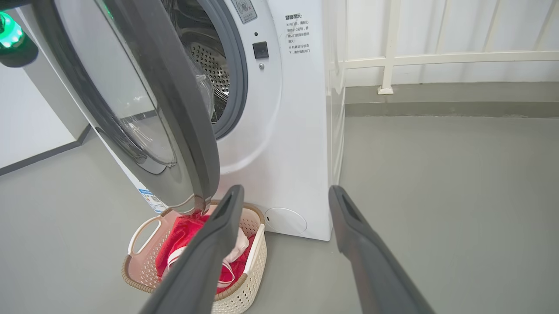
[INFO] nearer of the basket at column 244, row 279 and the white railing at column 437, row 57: the basket
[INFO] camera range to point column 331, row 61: 30.7 cm
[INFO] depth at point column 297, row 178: 39.8 cm
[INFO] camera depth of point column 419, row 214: 52.4 cm
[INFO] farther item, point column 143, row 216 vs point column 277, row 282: point column 143, row 216
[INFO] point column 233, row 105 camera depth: 36.4 cm
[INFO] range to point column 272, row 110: 34.7 cm
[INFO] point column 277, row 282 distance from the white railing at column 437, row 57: 101.3 cm
